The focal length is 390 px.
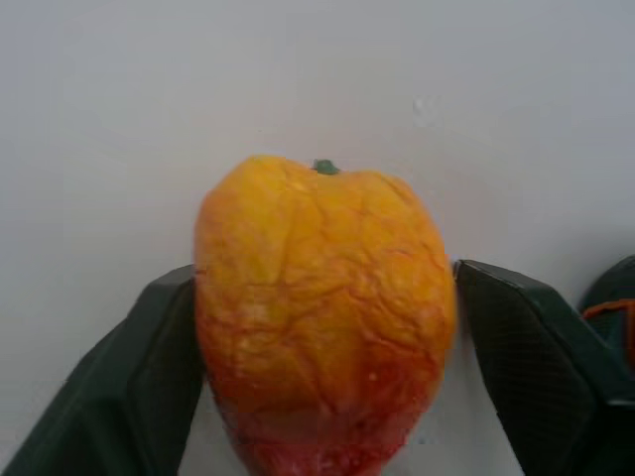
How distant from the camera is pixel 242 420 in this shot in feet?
0.224

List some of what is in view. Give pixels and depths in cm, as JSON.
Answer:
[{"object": "tape measure", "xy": [610, 308], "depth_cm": 9.5}]

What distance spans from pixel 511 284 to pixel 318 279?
4.0 cm

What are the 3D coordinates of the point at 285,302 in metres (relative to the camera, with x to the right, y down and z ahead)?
(-0.004, 0.011, 0.064)

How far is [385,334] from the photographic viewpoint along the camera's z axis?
0.065 meters

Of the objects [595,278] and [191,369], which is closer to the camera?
[191,369]

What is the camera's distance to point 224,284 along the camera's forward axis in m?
0.067

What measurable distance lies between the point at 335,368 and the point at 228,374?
18 millimetres

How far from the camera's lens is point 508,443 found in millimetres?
83

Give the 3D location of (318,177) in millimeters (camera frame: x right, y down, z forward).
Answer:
(1, -12, 79)

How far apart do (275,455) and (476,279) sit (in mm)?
57

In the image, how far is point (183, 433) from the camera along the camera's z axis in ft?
0.240

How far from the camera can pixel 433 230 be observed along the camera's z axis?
7.9cm

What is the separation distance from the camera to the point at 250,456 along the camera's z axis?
2.89 inches

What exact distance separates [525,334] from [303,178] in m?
0.050

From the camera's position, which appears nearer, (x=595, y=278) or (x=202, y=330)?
(x=202, y=330)

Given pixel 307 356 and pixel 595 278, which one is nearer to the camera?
pixel 307 356

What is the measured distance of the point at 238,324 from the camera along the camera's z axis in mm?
65
